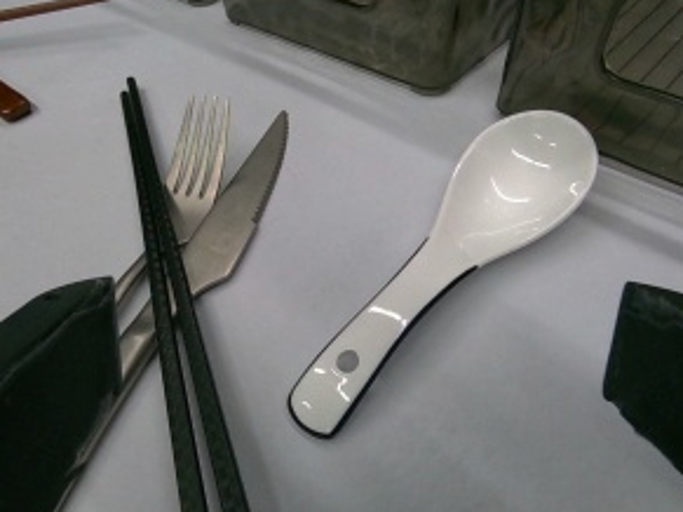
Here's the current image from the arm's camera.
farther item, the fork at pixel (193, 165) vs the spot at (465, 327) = The fork at pixel (193, 165).
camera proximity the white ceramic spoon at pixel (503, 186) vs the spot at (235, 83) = The white ceramic spoon at pixel (503, 186).
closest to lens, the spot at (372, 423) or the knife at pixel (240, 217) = The spot at (372, 423).
